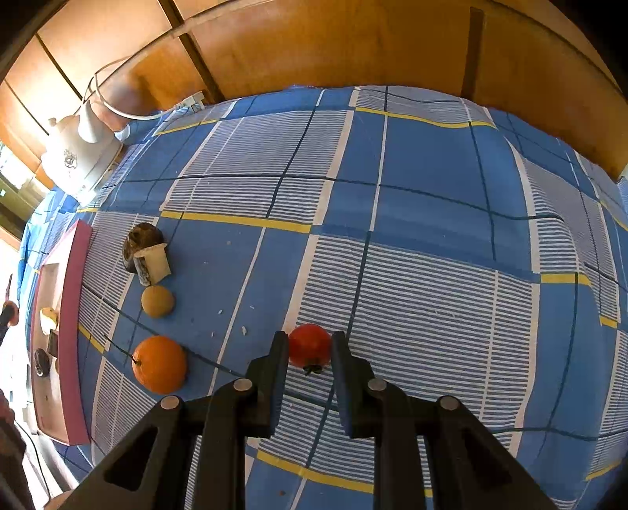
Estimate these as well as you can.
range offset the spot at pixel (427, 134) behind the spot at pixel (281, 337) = 2.8 inches
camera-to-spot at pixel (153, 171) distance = 9.9 inches
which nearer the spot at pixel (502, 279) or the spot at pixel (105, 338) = the spot at pixel (502, 279)
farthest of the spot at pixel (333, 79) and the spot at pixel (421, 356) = the spot at pixel (333, 79)
